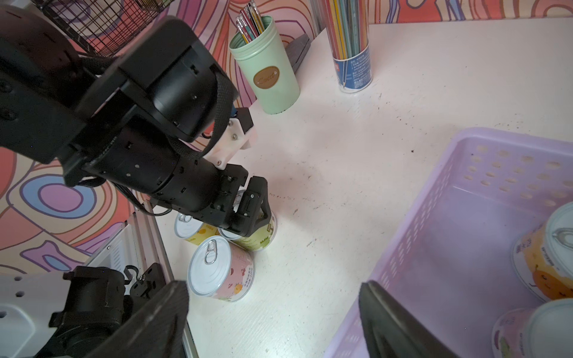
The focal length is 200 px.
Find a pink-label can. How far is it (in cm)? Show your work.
Position in the image: (217, 269)
Edges: (190, 261), (254, 277)
Size in pixels = sqrt((254 - 190)**2 + (277 - 261)**2) = 66 px
Real size ~ 9.5 cm
Distance from the camera = focal length * real size / size in pixels = 200 * 9.5 / 66 = 28.8 cm
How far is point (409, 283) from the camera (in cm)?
22.3
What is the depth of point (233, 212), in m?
0.227
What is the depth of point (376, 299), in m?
0.081
